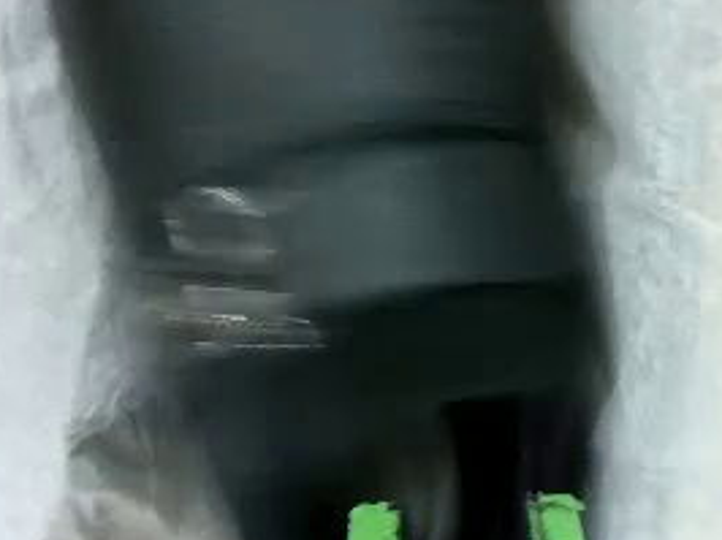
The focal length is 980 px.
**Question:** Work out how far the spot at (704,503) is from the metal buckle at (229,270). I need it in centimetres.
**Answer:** 8.8 centimetres.

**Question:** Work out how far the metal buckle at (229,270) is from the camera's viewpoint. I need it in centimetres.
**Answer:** 13.5 centimetres.

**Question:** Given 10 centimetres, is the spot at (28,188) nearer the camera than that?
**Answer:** No.

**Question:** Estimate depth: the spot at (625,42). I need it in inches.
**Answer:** 5.5 inches.

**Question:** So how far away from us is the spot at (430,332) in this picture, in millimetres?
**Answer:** 133 millimetres.

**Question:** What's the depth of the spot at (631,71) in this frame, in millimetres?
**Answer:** 142 millimetres.

